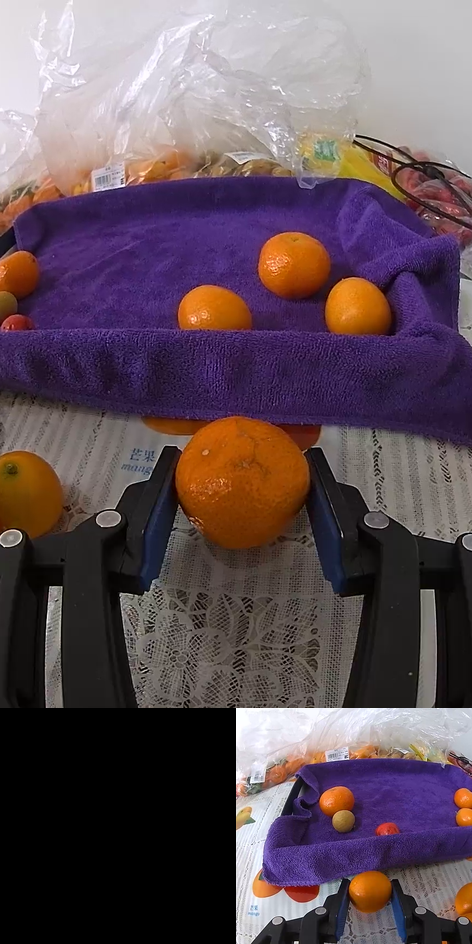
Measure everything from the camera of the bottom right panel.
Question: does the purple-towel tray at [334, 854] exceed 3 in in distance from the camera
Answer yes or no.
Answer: yes

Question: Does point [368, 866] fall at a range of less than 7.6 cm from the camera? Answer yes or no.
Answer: no

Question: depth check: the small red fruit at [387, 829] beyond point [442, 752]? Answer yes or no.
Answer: no

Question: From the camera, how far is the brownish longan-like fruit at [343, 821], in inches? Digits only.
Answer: 6.0

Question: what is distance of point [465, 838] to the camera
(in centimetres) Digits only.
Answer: 11.7

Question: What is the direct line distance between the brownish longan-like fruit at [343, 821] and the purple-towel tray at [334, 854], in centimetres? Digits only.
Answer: 5.1

